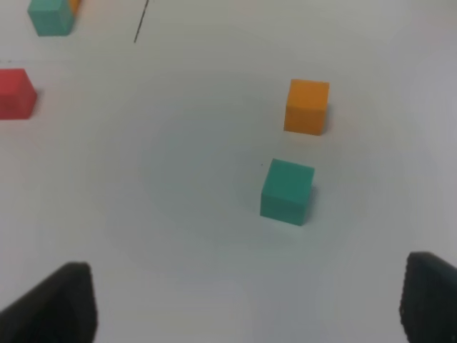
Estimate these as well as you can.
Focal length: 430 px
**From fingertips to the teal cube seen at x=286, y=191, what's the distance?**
10.4 inches

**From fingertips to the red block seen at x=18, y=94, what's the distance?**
17.1 inches

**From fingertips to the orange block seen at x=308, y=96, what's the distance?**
13.9 inches

